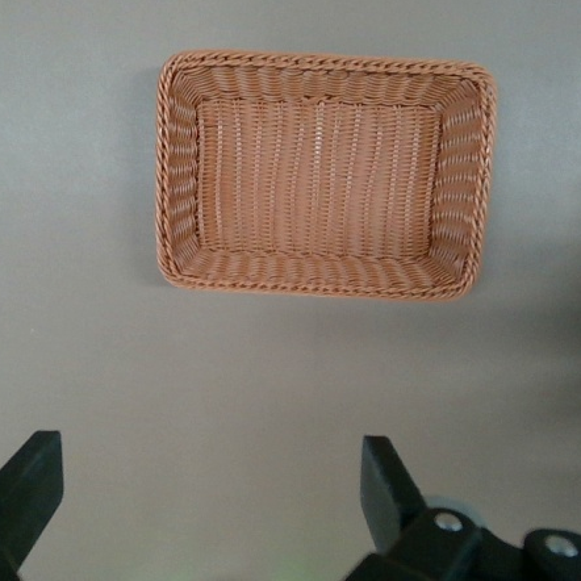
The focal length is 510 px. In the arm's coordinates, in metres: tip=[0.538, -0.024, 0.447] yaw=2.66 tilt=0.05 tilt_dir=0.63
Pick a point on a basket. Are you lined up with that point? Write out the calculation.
Basket: pixel (320, 61)
Spot straight below the gripper: (243, 279)
Gap right in the image ≈ 0.082 m
Gap up in the image ≈ 0.221 m
Image right, in the arm's axes = (cos(yaw), sin(yaw)) = (cos(2.66), sin(2.66)) = (-0.886, 0.463)
Image up, in the arm's axes = (-sin(yaw), cos(yaw)) = (-0.463, -0.886)
Move = gap right × image right + gap up × image up = 0.082 × (-0.886, 0.463) + 0.221 × (-0.463, -0.886) = (-0.175, -0.158) m
Target = tip + move = (0.538, -0.024) + (-0.175, -0.158) = (0.363, -0.182) m
Length of the move = √((-0.175)² + (-0.158)²) = 0.236 m
Lined up (within 0.02 m)? 0.236 ≥ 0.02, so no
